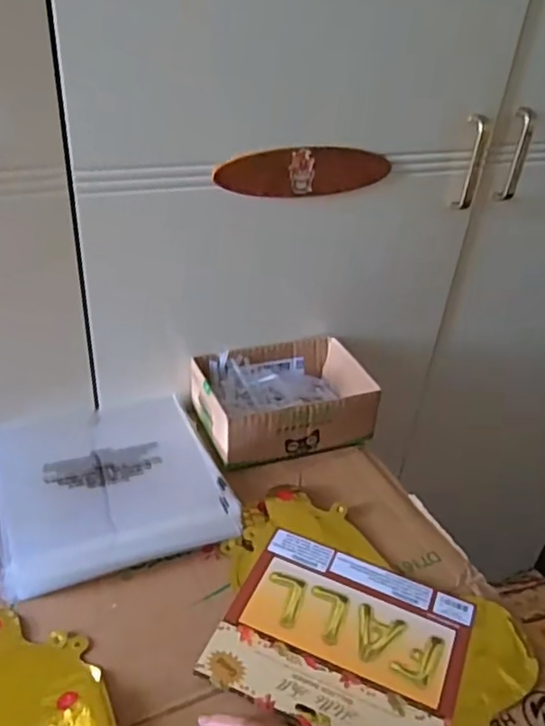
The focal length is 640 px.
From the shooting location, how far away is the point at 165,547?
58.4cm

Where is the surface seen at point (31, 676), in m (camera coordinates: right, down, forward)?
(-0.182, 0.238, 0.471)

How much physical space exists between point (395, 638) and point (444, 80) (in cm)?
57.6

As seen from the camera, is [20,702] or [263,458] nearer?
[20,702]

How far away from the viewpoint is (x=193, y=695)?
468mm

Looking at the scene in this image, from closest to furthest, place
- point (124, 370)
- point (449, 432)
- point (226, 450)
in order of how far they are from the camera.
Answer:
point (226, 450), point (124, 370), point (449, 432)

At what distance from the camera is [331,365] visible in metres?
0.79

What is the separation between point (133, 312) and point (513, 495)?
118.5 cm

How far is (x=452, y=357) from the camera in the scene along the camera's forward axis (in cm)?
171.0

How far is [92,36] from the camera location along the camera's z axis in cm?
70.0

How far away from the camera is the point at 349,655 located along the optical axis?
501 millimetres

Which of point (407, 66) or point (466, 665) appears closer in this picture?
point (466, 665)

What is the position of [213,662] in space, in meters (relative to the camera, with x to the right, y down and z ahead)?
(-0.046, 0.236, 0.489)

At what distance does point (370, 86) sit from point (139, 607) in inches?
23.78

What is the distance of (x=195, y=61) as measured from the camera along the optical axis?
0.74 metres

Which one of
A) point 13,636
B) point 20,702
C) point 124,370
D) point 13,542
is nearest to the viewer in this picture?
point 20,702

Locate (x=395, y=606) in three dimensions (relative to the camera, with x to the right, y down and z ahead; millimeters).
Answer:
(107, 211, 539)

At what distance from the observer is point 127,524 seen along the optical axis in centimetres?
59.4

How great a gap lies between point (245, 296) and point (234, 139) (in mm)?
190

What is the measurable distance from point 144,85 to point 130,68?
0.073 feet

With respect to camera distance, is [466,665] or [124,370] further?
[124,370]

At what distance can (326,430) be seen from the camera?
27.32 inches

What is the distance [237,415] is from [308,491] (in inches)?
4.23
